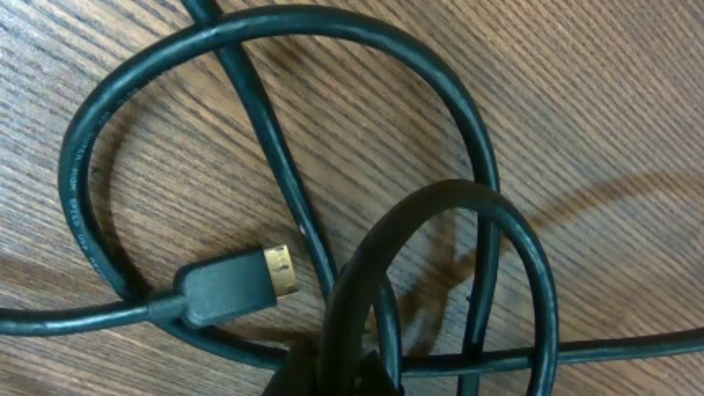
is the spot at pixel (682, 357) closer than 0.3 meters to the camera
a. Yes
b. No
a
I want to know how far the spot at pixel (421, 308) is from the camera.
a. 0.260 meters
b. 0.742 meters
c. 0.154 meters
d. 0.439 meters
c
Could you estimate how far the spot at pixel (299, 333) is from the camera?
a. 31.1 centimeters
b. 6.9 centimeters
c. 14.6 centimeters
c
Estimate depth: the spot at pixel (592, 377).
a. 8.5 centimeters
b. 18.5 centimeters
b
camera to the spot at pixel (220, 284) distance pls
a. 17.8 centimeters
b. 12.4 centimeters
b
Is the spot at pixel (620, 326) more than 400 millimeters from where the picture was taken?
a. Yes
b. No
b
